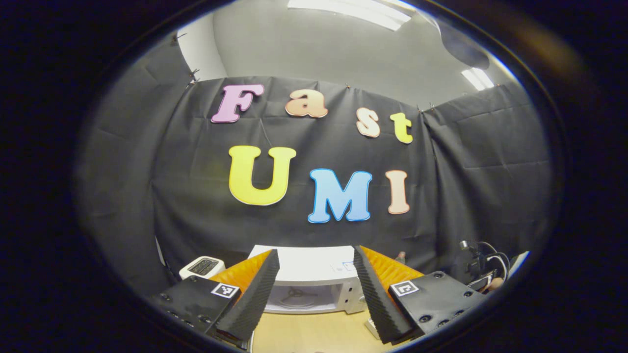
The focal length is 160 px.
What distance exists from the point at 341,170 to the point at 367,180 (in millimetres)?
176

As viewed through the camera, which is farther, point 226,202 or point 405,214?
point 405,214

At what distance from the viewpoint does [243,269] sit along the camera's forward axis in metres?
0.099

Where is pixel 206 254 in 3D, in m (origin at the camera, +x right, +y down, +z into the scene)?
(-0.573, 0.452, 0.590)

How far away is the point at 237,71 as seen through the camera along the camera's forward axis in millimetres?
1753

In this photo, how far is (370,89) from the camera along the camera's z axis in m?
1.883

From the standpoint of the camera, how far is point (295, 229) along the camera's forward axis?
2.463 ft

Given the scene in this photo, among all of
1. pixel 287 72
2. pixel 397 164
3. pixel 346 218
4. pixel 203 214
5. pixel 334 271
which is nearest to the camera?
pixel 334 271

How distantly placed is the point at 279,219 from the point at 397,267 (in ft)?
2.309

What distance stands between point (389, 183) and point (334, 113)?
2.038 ft

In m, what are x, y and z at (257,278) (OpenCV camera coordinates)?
(-0.042, 0.084, 0.089)

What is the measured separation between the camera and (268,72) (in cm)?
184.1

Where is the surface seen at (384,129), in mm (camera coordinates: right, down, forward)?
(503, -409, 1000)

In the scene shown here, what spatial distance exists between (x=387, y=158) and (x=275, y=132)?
733 millimetres

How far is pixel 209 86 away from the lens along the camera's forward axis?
2.470ft

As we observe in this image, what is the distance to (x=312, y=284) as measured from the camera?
35.0 centimetres

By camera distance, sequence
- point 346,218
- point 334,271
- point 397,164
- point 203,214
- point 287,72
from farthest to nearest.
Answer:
point 287,72
point 397,164
point 346,218
point 203,214
point 334,271

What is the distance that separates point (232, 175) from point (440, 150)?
1465 mm

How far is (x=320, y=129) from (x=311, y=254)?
748mm

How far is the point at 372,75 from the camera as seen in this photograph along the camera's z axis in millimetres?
1678

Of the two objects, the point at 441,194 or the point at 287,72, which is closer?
the point at 441,194

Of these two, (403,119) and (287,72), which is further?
(287,72)

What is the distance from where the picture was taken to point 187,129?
673mm
